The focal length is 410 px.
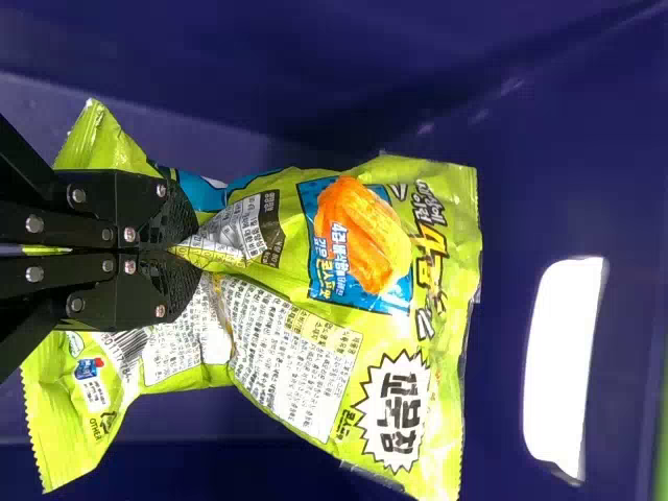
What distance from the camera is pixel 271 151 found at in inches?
11.64

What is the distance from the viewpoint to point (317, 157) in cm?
31.0

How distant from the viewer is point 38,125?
0.234 meters

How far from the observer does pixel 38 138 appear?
0.766 ft

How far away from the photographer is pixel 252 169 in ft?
0.945

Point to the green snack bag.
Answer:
[391, 249]

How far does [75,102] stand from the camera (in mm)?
243

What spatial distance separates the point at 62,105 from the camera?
0.786 ft

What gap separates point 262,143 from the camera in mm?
293
